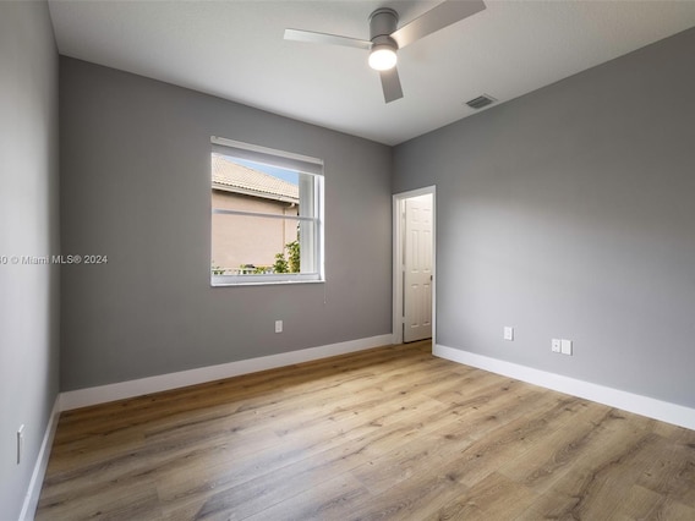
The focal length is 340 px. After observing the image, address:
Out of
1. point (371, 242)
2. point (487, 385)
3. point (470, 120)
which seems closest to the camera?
point (487, 385)

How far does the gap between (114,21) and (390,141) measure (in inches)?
118

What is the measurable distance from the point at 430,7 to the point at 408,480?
270cm

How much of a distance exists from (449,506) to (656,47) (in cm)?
327

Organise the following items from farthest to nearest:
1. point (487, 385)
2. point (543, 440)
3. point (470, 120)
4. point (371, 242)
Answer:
point (371, 242), point (470, 120), point (487, 385), point (543, 440)

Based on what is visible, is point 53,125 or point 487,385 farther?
point 487,385

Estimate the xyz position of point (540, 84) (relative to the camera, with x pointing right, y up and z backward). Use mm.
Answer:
(1692, 1544, -2981)

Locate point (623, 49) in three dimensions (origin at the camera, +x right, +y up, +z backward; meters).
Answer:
(2.02, 1.54, -2.49)

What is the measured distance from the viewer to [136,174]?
2.73 m

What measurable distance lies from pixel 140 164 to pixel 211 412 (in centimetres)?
206

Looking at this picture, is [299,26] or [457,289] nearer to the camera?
[299,26]

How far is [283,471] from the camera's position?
180 cm

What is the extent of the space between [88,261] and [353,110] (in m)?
2.70

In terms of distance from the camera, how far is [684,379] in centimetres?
231

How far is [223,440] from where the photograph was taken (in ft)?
6.84

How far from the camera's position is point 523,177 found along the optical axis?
3.19 m

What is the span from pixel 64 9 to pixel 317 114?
2049 mm

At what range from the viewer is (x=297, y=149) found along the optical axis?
3.64m

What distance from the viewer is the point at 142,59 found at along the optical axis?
2.53m

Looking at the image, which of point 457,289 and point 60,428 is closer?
point 60,428

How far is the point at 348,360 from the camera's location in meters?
3.74

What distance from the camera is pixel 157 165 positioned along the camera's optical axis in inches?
111

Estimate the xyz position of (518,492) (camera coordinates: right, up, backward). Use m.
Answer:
(0.83, -1.13, -1.65)
